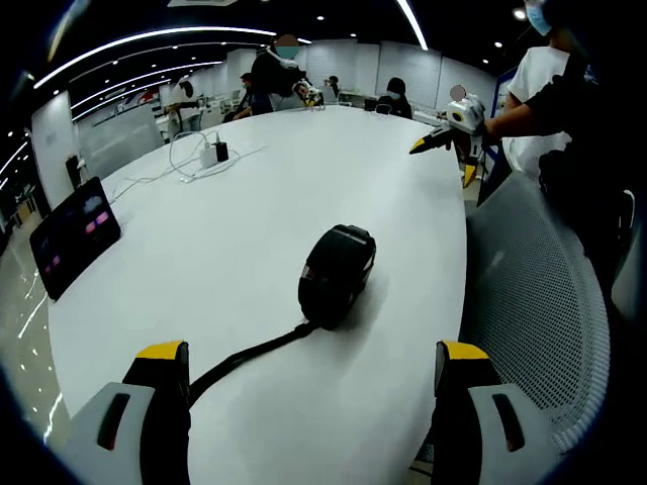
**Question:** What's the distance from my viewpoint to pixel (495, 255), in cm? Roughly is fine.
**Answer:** That's 24 cm.

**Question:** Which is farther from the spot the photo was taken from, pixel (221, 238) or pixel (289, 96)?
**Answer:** Farther: pixel (289, 96)

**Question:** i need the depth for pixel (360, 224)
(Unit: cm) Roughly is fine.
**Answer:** Estimated at 33 cm.

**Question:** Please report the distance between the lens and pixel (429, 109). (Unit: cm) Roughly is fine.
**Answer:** Pixel (429, 109) sits about 390 cm away.

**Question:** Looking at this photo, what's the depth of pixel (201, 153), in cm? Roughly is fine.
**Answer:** Around 45 cm.

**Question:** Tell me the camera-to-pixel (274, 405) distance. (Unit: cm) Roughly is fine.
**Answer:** Estimated at 14 cm.

